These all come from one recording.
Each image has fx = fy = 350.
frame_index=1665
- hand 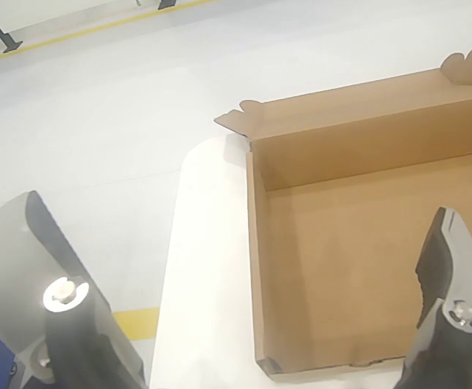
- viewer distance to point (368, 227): 1.2 feet
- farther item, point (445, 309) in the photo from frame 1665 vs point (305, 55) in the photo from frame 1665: point (305, 55) in the photo from frame 1665
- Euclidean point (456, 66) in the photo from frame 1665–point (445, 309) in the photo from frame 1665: 1.6 feet
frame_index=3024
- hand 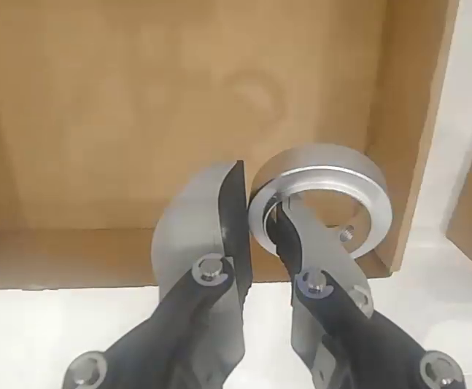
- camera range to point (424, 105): 0.6 feet
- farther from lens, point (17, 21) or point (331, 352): point (17, 21)
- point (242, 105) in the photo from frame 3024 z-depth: 0.8 feet
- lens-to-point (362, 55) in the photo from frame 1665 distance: 6.0 feet
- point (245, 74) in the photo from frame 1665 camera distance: 6.6 feet
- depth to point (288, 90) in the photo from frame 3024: 0.8 feet
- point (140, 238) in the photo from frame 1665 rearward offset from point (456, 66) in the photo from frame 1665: 3.2 feet
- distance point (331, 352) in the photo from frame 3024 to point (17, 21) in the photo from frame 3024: 0.9 feet
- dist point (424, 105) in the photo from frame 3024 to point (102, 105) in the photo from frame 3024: 0.7 feet
